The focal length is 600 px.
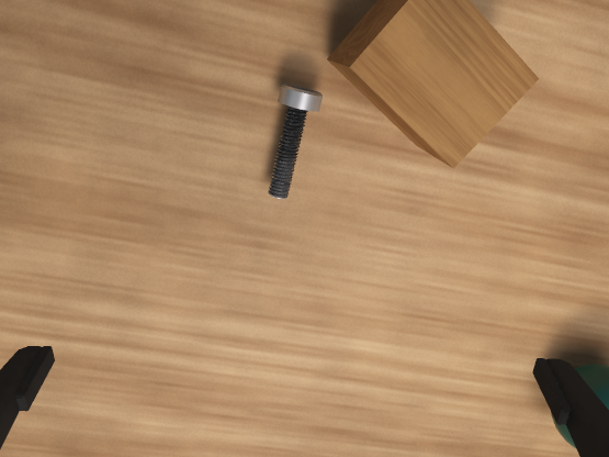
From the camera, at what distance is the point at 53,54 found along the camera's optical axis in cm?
20.6

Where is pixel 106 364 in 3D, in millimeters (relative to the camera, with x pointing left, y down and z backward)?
(82, 56, -247)

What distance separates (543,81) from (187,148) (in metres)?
0.138

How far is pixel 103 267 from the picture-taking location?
233mm

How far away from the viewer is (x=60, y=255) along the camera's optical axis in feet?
0.752

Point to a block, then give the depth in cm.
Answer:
(433,65), 18.7 cm

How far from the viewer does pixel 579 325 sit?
10.76 inches

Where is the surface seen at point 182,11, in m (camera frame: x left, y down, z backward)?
(0.042, -0.074, -0.208)

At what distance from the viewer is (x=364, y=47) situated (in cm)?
18.4

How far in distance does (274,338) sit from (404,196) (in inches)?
3.16

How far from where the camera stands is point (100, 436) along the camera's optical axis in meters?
0.257

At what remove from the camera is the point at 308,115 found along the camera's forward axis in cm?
22.6

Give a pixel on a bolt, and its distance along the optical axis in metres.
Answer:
(291, 134), 0.216 metres

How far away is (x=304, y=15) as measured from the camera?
8.43 inches

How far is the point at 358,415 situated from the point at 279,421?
0.119ft
